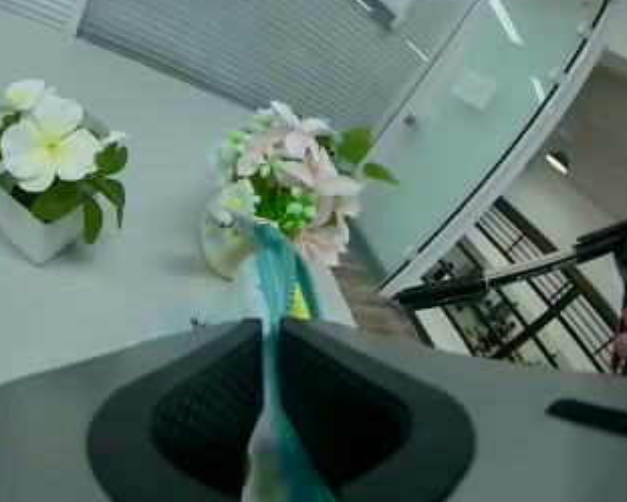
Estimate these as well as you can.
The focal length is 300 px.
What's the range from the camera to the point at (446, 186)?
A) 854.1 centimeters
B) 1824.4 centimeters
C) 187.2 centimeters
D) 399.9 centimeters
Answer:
C
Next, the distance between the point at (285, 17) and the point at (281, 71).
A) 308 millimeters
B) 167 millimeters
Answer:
B
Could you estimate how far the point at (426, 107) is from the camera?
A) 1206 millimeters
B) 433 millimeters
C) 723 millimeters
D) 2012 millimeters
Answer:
D
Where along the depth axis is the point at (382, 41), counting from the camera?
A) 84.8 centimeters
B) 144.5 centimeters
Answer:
A
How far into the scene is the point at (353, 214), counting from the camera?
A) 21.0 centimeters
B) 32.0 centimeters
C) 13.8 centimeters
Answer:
B
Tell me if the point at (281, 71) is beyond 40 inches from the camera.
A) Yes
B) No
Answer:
B
